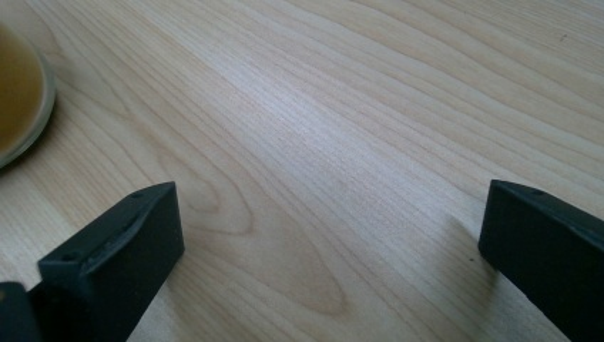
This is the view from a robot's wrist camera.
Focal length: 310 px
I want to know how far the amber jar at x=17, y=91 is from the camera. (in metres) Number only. 0.124
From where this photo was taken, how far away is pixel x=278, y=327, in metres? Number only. 0.109
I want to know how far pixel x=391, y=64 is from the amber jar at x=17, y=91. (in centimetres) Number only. 16.6
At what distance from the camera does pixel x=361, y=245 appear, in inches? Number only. 4.7
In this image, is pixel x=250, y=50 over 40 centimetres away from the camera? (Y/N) N.
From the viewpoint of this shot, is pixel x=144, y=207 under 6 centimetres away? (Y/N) N.
